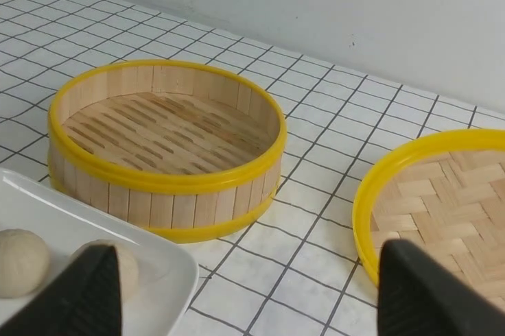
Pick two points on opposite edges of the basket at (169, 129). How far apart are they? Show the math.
Physical size ≈ 20.1 cm
Opposite edges: (49, 132), (279, 166)
Size in the image = sqrt((279 - 49)^2 + (166 - 132)^2) = 232 px
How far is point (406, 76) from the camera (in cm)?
82.0
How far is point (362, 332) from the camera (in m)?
0.46
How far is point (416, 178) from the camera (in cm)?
55.1
